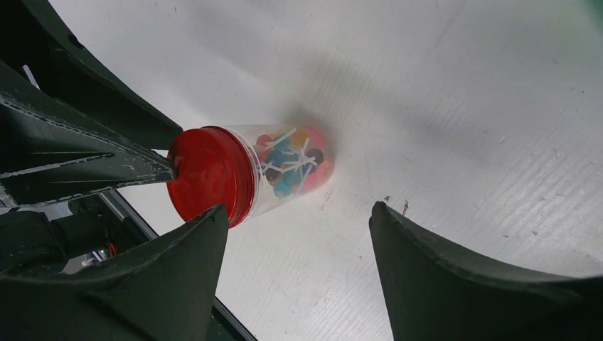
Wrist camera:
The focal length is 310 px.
Question: Depth reading at the point at (488, 273)?
Answer: 0.067 meters

Question: Depth reading at the point at (289, 172)?
Answer: 0.213 meters

Question: Depth reading at the point at (346, 63)?
Answer: 0.253 meters

Question: Depth reading at the point at (416, 47)?
Answer: 0.225 meters

Question: Depth reading at the point at (176, 29)?
Answer: 0.343 meters

Question: Depth reading at the point at (139, 151)?
Answer: 0.169 meters

Question: What's the distance between the point at (488, 273) and the point at (416, 47)?
Answer: 0.200 meters

